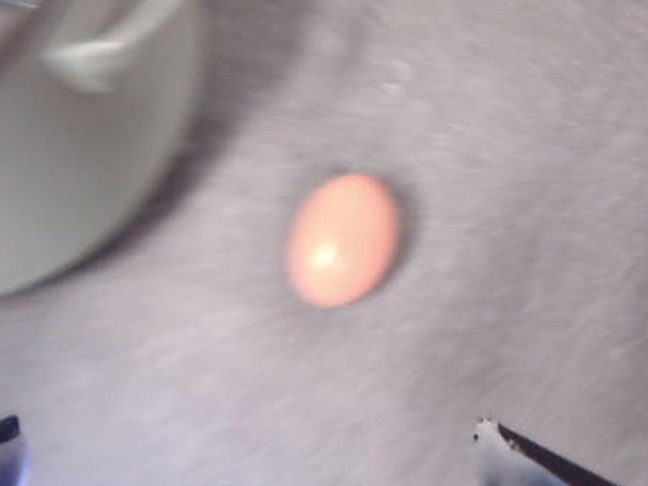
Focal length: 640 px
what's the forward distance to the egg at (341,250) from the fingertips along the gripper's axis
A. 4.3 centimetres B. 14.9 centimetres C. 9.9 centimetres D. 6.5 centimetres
B.
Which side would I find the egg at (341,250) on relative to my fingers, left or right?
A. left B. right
B.
